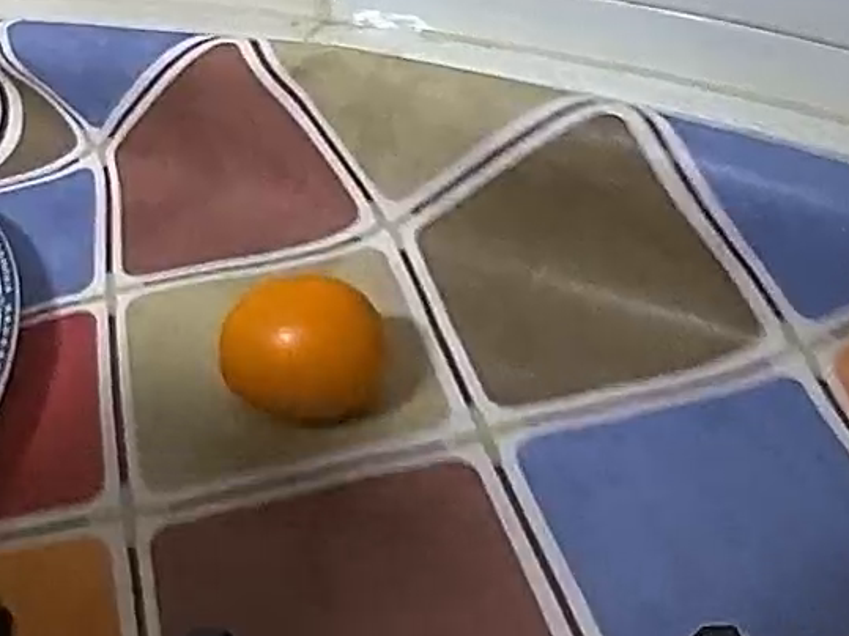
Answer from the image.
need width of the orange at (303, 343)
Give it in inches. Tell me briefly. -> 1.4 inches wide.
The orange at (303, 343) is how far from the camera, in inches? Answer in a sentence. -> It's about 7.7 inches away.
